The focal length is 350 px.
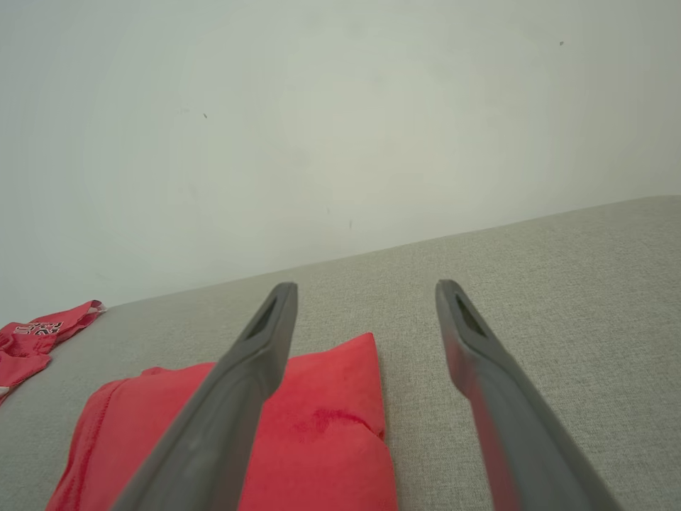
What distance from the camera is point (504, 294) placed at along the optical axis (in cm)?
29.7

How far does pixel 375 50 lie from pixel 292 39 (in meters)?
0.129

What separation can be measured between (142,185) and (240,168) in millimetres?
205

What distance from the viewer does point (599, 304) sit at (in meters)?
0.251

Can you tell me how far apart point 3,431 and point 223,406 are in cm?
45.9

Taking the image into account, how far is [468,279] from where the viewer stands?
0.338 meters

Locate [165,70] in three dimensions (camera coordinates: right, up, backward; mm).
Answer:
(-287, 304, -619)

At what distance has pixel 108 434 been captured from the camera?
0.754 feet

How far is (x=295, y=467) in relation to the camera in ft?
0.606

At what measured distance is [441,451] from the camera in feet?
0.627

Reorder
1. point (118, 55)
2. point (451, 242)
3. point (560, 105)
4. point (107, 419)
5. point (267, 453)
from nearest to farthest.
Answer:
1. point (267, 453)
2. point (107, 419)
3. point (451, 242)
4. point (560, 105)
5. point (118, 55)

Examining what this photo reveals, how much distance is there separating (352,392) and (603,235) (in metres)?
0.324

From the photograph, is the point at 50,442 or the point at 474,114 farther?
the point at 474,114

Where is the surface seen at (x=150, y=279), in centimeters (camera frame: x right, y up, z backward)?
(-41.1, -5.3, -79.1)

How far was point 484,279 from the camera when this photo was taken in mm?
327

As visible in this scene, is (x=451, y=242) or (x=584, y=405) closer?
(x=584, y=405)

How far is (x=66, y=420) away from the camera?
337 mm

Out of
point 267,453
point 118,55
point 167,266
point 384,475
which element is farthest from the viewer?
point 167,266

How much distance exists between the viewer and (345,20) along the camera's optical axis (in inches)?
21.22

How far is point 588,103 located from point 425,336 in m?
0.489

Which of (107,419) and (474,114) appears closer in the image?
(107,419)

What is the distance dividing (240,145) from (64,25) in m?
0.341

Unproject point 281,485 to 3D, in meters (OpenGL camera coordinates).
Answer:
(-0.032, -0.124, -0.180)
